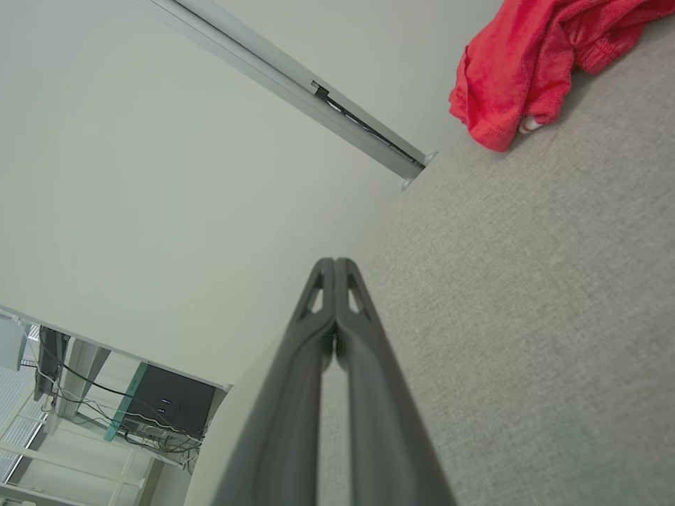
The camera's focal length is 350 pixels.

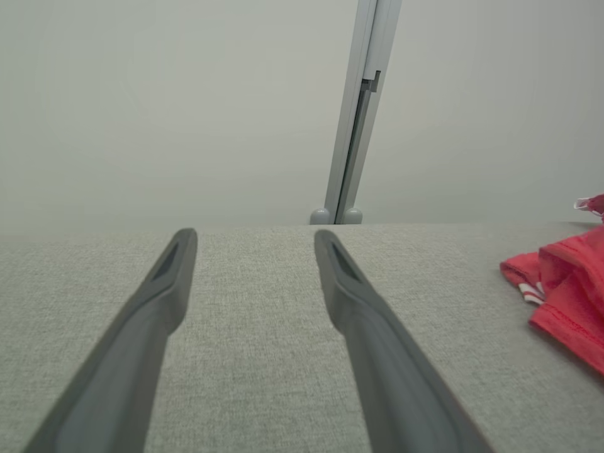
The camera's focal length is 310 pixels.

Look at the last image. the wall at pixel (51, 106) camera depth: 44.3 cm
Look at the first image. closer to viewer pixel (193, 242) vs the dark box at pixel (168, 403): pixel (193, 242)
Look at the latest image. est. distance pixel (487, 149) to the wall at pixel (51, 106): 81.7 cm
